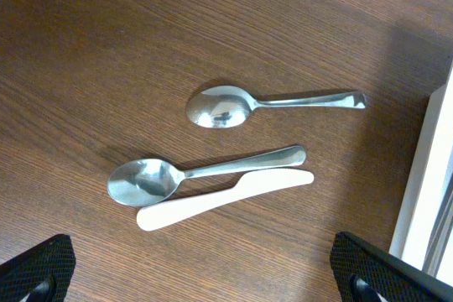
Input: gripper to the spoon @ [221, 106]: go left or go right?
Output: I'd say right.
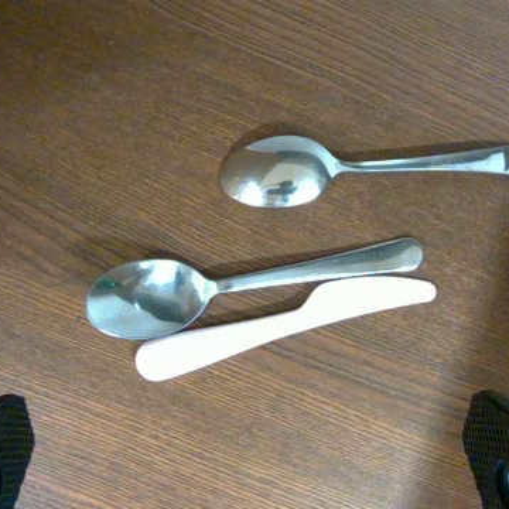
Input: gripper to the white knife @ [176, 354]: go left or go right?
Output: I'd say left.
